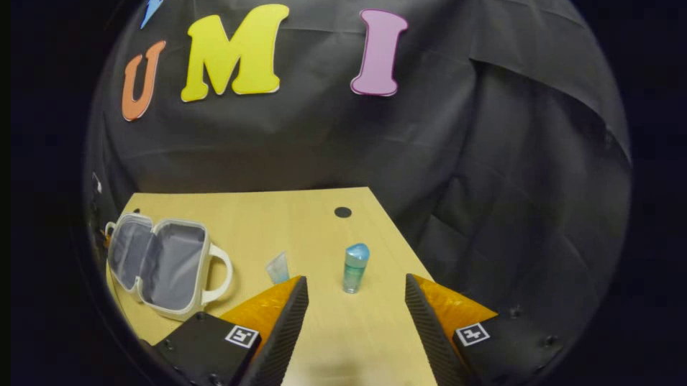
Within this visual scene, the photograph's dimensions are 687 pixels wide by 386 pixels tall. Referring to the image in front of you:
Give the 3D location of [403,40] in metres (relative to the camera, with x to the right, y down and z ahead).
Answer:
(0.191, -0.579, 0.616)

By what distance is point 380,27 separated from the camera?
0.574 metres

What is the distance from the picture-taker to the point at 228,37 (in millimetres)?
499

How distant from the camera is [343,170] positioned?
33.81 inches

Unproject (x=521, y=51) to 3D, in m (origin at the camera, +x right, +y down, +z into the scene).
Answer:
(0.615, -0.573, 0.498)

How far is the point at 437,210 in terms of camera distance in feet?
3.503

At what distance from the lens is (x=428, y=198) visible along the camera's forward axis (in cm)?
103.3

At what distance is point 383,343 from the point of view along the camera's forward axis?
0.378 meters

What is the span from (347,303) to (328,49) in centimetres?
78.4

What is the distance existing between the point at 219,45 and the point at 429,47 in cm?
69.5

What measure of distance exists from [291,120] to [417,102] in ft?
1.463

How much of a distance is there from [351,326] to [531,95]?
37.71 inches

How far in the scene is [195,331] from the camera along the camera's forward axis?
6.5 cm

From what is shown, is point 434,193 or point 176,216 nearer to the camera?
point 176,216

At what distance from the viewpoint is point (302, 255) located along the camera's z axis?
1.925 ft

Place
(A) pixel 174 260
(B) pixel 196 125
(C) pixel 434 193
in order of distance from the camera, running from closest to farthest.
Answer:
1. (A) pixel 174 260
2. (B) pixel 196 125
3. (C) pixel 434 193

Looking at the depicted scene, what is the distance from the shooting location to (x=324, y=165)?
0.828m

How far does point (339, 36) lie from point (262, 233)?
70.9 cm

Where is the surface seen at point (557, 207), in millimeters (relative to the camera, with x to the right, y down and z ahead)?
(702, 50, 538)

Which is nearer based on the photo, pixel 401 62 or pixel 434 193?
pixel 401 62

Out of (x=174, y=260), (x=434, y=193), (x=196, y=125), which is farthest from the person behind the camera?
(x=434, y=193)

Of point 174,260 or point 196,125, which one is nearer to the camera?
point 174,260

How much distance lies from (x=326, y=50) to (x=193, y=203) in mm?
714
